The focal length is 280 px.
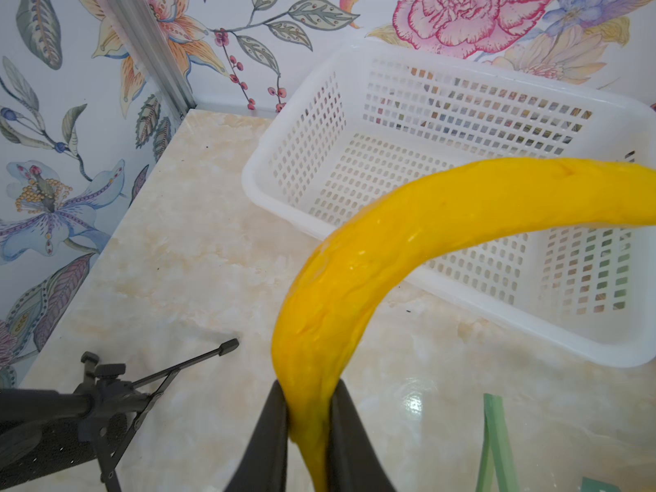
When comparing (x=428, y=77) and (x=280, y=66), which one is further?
(x=280, y=66)

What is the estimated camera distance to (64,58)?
0.317 meters

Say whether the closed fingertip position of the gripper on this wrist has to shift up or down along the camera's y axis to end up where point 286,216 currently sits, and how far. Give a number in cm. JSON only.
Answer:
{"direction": "up", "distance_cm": 7.4}

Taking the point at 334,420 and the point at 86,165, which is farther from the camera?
the point at 86,165

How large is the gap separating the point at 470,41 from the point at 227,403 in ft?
1.553

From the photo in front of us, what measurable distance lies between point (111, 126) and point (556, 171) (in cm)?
52.1

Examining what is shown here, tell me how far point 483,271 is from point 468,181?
0.917 feet

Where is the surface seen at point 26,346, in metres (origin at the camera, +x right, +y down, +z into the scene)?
(-0.396, 0.124, 0.338)

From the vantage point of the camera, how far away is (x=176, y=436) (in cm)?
27.2

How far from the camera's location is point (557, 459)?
260mm

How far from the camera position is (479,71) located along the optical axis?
32.4 cm

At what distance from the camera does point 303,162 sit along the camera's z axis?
1.115 feet

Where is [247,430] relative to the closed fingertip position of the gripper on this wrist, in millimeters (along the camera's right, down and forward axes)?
(-75, 123, 177)

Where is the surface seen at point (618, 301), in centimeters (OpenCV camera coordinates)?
(22.2, 3.9, 22.8)

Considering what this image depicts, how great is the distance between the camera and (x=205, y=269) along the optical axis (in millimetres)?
346

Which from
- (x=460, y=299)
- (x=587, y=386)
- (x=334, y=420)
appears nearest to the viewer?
(x=334, y=420)

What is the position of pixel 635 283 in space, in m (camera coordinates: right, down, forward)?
(0.228, 0.026, 0.222)

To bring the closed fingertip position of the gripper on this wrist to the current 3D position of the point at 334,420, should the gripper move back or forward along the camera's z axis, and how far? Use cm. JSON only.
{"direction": "back", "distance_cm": 2.0}

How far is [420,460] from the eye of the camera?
0.261m

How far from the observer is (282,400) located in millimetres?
81

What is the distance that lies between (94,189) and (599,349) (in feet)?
1.904

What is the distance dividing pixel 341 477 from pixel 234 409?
0.264m

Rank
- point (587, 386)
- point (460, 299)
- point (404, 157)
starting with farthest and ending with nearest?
1. point (404, 157)
2. point (587, 386)
3. point (460, 299)

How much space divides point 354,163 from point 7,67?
1.344 ft

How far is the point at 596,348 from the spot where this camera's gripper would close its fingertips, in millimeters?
213

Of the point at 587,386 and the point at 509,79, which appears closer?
the point at 587,386

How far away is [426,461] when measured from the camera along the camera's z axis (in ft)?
0.855
